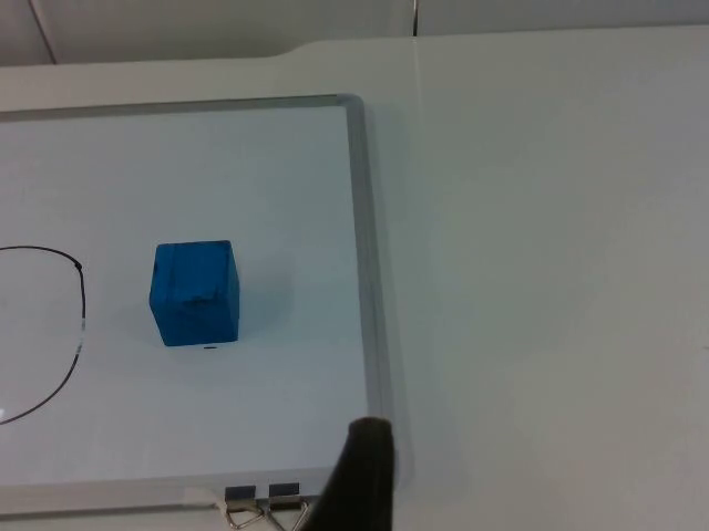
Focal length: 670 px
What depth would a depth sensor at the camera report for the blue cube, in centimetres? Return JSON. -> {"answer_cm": 41.8}
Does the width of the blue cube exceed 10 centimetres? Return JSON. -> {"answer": false}
